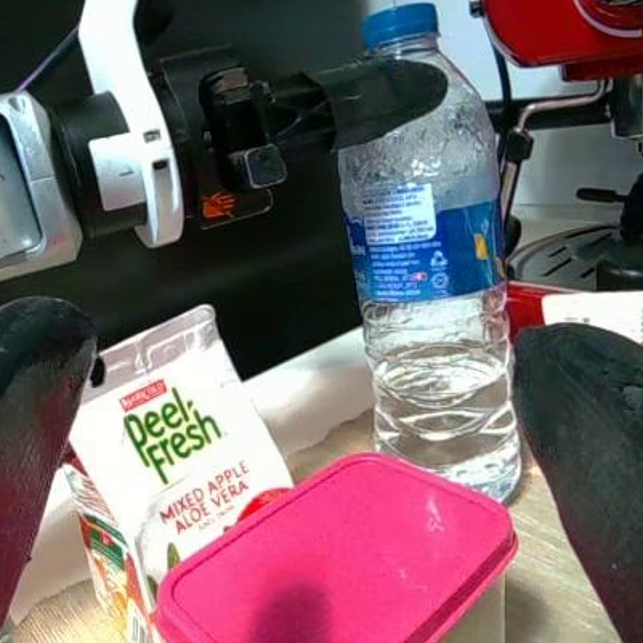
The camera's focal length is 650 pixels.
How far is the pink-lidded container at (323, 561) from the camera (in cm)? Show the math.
Real size ≈ 9.6 cm
Endpoints: (181, 561), (510, 561)
Size in the image = 510 - 181 = 329 px
Distance = focal length * real size / size in the image = 650 * 9.6 / 329 = 19.0 cm
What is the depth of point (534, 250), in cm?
53.5
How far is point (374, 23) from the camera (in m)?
0.252
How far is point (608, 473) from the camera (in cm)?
7.4
